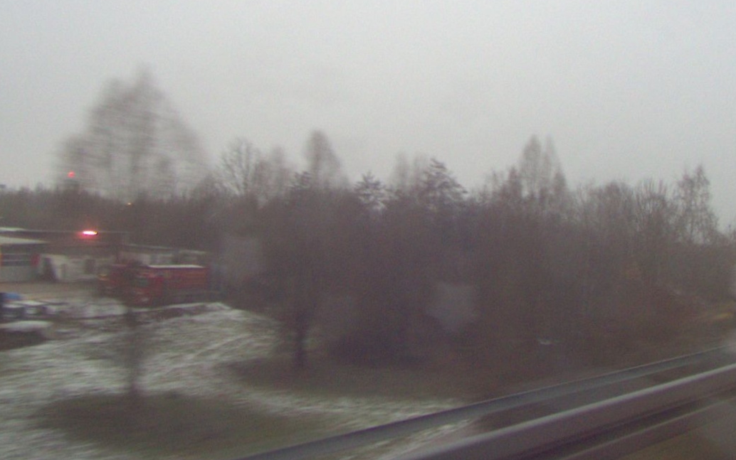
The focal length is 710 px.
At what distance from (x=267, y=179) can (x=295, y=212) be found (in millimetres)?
5269

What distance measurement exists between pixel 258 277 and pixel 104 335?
50.4ft

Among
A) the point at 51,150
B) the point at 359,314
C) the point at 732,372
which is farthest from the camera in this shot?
the point at 359,314

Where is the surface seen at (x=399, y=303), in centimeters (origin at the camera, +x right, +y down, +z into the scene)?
(234, 519, 5153)

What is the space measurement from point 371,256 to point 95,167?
18984mm

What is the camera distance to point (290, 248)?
45641mm

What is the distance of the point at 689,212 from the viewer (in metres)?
53.4

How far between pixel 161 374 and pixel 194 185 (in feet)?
44.6

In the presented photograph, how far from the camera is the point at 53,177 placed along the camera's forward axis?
31.7 m

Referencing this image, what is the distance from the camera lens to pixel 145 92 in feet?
114

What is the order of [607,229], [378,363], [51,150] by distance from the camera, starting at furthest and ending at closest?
[607,229], [378,363], [51,150]

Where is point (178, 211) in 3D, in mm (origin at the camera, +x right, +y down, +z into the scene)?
(-8718, -817, 32456)

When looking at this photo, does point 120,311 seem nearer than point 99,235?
No

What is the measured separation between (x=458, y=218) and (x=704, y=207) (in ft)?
62.3

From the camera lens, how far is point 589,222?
184 feet

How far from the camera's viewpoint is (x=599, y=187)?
187 feet

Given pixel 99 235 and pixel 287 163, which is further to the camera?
pixel 287 163

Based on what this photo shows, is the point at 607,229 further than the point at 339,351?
Yes

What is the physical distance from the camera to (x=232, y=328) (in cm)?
6226

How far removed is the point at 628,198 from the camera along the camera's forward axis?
182 feet

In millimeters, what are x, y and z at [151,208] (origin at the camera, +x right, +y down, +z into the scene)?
(-9918, -942, 32268)

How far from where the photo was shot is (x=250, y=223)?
153 ft

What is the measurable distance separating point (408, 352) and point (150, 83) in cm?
2562
